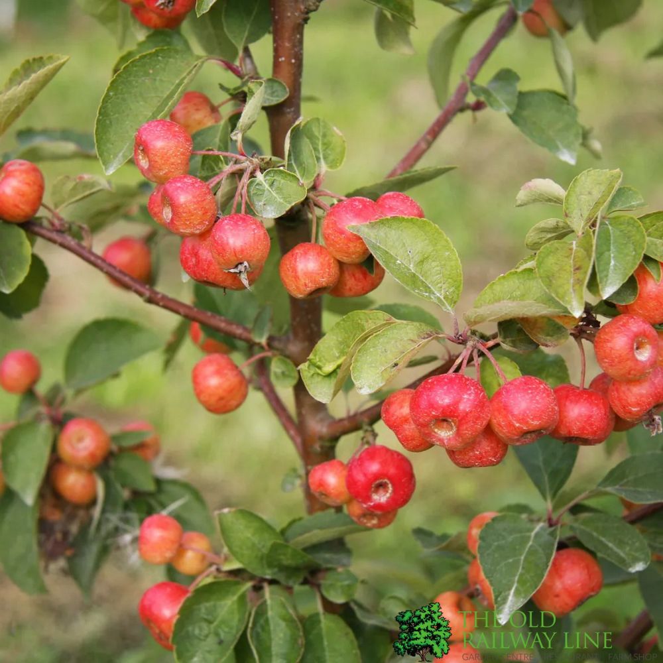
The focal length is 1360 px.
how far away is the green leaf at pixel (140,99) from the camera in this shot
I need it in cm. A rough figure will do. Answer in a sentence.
The green leaf at pixel (140,99) is at a depth of 53 centimetres.

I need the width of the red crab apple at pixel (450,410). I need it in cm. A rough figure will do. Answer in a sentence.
Width-wise, the red crab apple at pixel (450,410) comes in at 3 centimetres.

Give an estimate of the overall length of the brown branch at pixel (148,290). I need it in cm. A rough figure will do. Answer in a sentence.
Lengthwise, the brown branch at pixel (148,290) comes in at around 12 centimetres.

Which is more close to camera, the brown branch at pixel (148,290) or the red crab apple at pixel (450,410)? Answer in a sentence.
In this photo, of the brown branch at pixel (148,290) and the red crab apple at pixel (450,410), the one closer to the camera is the red crab apple.

